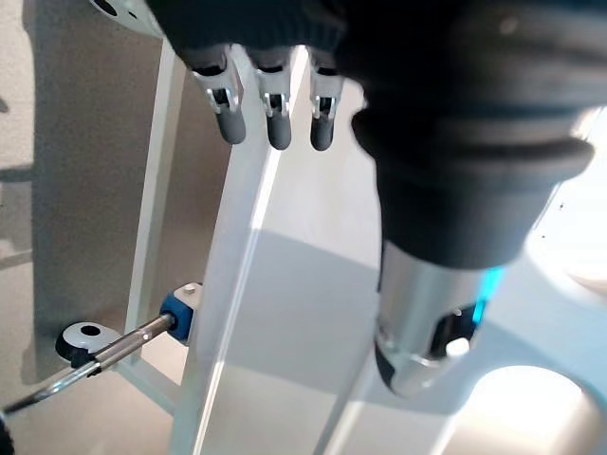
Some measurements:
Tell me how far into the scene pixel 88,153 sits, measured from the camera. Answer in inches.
19.8 in
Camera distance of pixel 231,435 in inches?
11.8 in
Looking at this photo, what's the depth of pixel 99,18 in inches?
17.1 in
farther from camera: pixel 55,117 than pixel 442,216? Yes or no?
Yes
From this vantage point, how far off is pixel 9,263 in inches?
18.3 in
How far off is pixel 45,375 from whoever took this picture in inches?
23.3 in
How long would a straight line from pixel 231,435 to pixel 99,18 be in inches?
23.3 in
